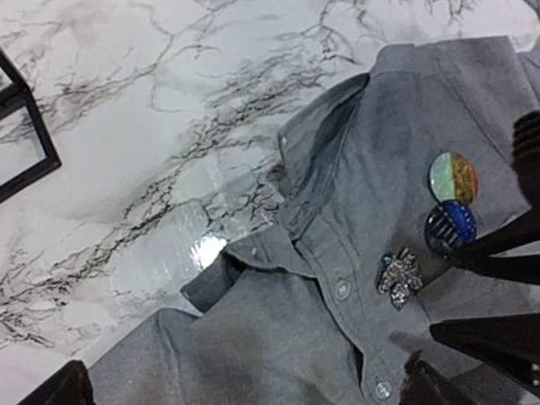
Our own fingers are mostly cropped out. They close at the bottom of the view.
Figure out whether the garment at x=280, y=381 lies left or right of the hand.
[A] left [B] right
[B] right
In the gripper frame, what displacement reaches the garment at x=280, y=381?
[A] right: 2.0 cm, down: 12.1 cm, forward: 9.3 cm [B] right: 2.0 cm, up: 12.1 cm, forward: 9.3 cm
[A] right: 2.0 cm, down: 12.1 cm, forward: 9.3 cm
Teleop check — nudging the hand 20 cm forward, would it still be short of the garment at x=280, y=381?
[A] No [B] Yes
[A] No
